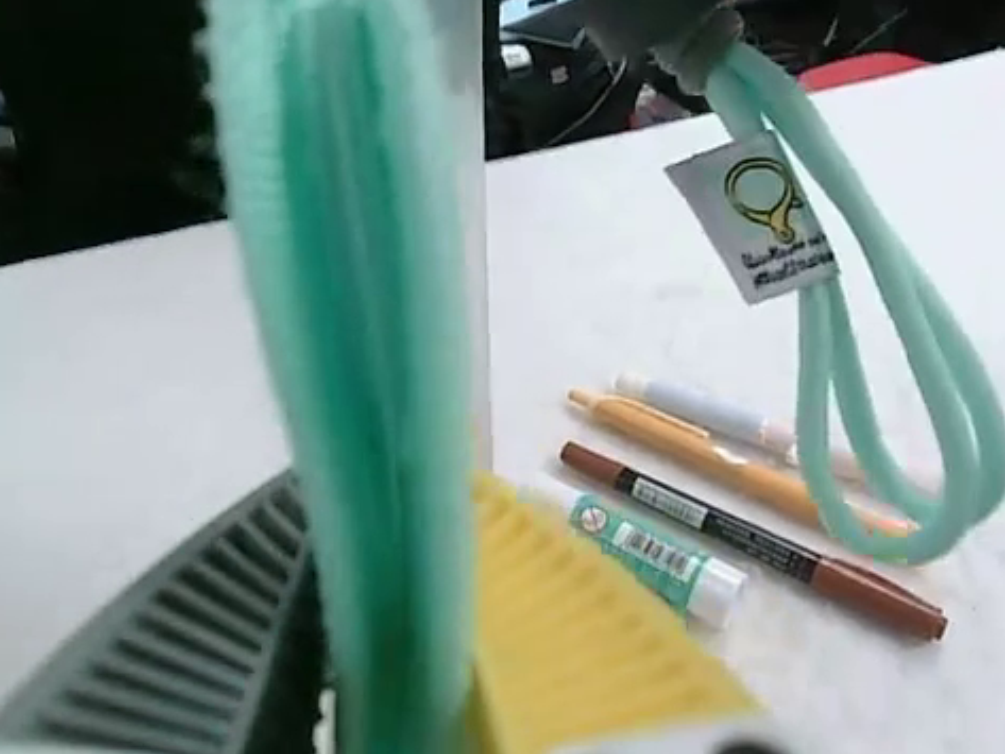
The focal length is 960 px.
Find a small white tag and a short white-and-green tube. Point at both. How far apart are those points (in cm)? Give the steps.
Small white tag: pixel (755, 215), depth ≈ 16.0 cm
Short white-and-green tube: pixel (655, 549), depth ≈ 31.9 cm
Offset across the image ≈ 10.4 cm
Depth offset = 31.9 - 16.0 = 15.9 cm
Straight-line distance = √(offset across the image² + depth offset²) = √(10.4² + 15.9²) = 19.0 cm
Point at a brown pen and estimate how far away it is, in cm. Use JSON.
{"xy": [751, 544], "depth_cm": 33.2}
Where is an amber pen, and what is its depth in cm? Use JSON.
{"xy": [687, 444], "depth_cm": 37.0}
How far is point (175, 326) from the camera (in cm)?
46.0
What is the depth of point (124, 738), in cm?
8.2
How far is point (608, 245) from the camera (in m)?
0.499
